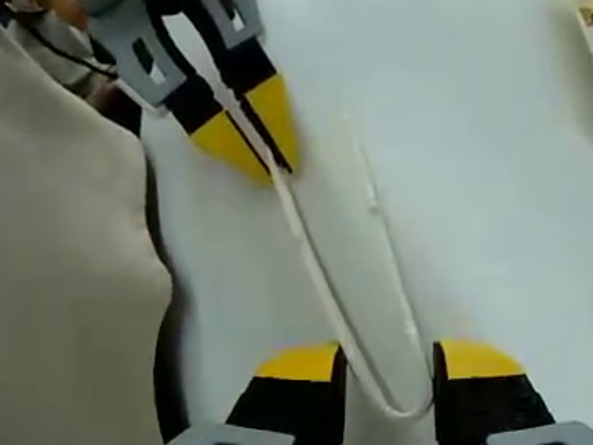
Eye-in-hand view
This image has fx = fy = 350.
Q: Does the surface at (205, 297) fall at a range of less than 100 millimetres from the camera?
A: No
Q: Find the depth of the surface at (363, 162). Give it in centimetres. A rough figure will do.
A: ~17 centimetres
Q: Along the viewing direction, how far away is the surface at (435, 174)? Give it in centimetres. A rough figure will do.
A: ~15 centimetres
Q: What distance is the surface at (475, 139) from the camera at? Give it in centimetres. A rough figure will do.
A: ~15 centimetres
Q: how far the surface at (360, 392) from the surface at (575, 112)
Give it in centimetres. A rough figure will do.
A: ~17 centimetres
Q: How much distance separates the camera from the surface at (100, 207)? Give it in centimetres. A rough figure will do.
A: ~19 centimetres
